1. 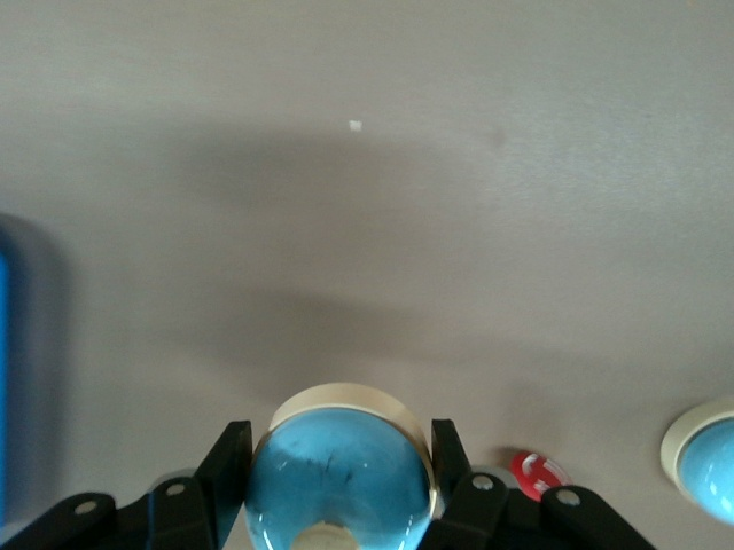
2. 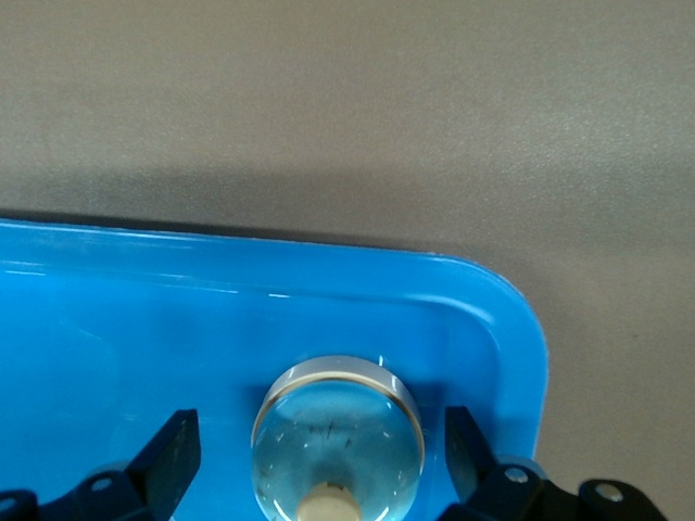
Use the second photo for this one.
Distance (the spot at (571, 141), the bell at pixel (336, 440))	12.5 cm
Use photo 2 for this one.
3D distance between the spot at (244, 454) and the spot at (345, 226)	10.1 cm
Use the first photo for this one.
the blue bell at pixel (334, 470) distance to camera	12.3 cm
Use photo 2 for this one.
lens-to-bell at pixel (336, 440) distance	12.8 cm
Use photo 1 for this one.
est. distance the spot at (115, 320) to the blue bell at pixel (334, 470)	19.8 cm
